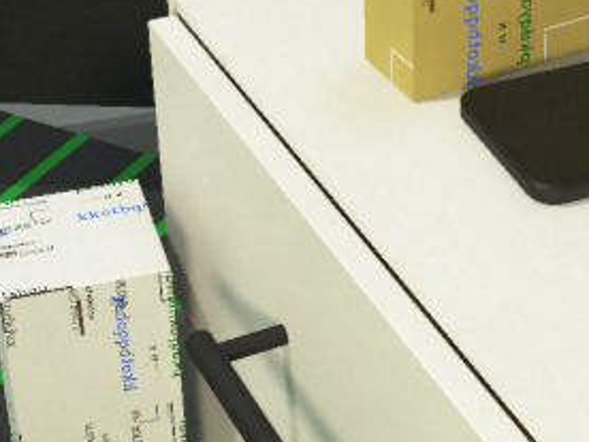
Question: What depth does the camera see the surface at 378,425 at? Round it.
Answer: Roughly 26 in.

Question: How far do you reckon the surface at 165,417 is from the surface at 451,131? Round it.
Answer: Roughly 8 in.

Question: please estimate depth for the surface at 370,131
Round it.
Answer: Roughly 27 in.

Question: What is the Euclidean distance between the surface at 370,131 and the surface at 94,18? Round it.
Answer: Roughly 17 in.

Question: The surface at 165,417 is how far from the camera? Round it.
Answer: Roughly 32 in.

